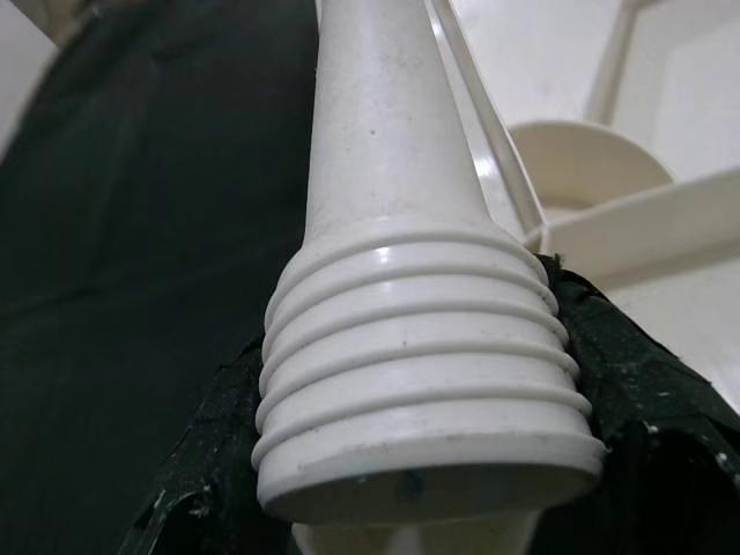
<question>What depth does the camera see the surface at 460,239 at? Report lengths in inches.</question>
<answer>2.6 inches</answer>
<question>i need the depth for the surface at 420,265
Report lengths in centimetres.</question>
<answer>6.2 centimetres</answer>
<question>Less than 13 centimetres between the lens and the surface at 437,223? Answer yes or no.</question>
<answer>Yes</answer>
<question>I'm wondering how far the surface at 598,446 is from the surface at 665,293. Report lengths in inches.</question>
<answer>3.8 inches</answer>
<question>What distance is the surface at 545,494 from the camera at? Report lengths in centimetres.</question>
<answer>6.3 centimetres</answer>
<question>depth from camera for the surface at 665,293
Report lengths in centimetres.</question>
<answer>13.5 centimetres</answer>
